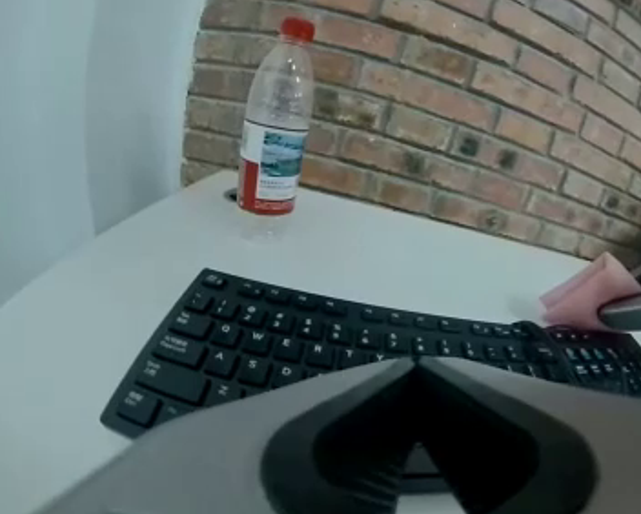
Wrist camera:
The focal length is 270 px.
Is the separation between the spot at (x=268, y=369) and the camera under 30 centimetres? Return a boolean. true
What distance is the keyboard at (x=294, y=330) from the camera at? 18.2 centimetres
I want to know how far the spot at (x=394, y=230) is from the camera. 40.5 centimetres
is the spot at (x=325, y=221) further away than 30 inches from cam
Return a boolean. false
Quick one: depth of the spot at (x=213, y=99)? 45.0 centimetres
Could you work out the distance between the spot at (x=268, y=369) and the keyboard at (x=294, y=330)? 3.3 centimetres
